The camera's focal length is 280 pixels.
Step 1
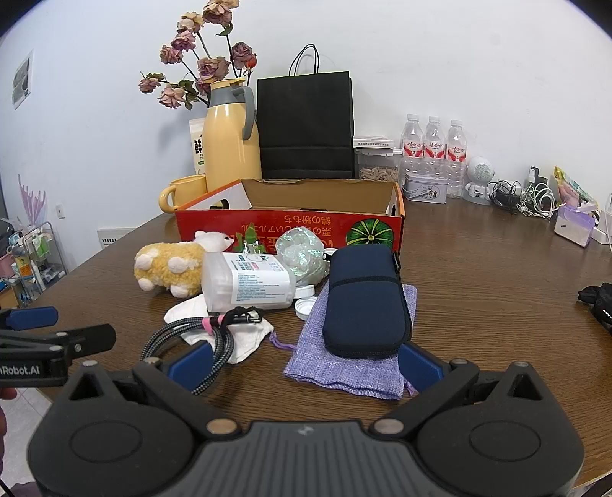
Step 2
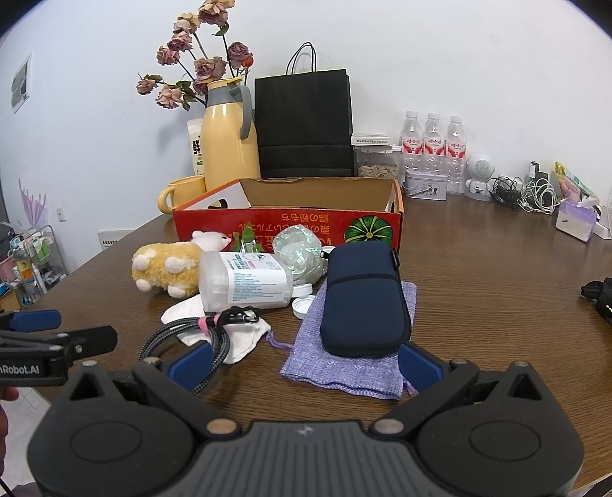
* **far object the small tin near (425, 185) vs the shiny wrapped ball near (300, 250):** the small tin
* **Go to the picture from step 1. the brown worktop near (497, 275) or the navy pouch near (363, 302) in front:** the navy pouch
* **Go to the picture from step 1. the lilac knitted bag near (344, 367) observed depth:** 21 centimeters
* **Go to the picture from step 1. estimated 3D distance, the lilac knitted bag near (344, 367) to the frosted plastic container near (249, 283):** 11 centimeters
